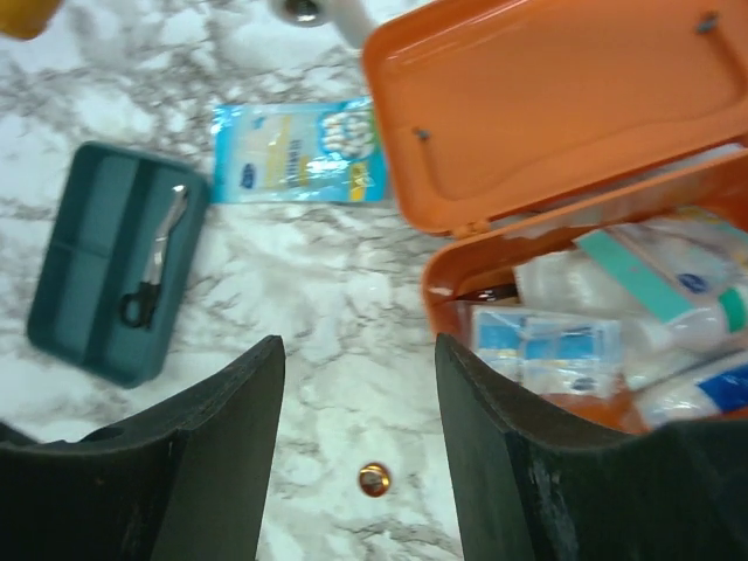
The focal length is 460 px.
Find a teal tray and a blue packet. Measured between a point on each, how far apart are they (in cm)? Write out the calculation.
Teal tray: at (115, 203), depth ~ 46.7 cm
Blue packet: at (310, 152), depth ~ 39.5 cm
Difference in the image plane ~ 21.4 cm
Depth difference = 46.7 - 39.5 = 7.2 cm
Distance = sqrt(difference in the image plane**2 + depth difference**2) = sqrt(21.4**2 + 7.2**2) = 22.6 cm
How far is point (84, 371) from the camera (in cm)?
43.5
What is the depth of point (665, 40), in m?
0.263
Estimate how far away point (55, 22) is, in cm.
51.0
